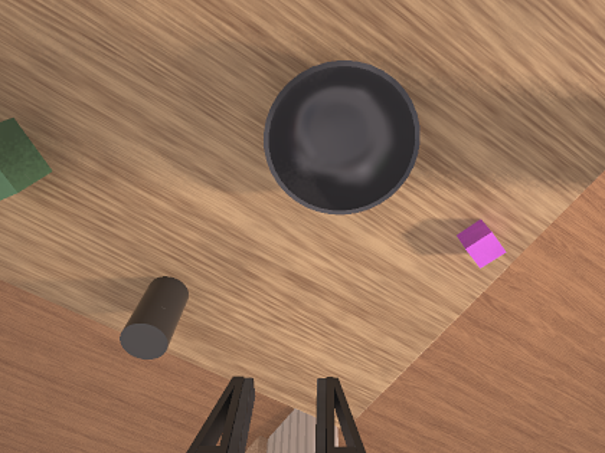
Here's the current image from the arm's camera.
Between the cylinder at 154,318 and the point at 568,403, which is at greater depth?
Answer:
point at 568,403
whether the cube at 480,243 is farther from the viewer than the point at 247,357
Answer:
Nope
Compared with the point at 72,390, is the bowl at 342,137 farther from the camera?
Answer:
Nope
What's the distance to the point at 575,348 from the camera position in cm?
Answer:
141.4
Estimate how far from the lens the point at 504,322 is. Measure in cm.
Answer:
136.7
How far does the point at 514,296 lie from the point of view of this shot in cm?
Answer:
132.1
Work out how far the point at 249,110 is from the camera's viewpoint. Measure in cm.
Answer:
28.1
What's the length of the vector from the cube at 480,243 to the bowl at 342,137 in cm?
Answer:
12.4
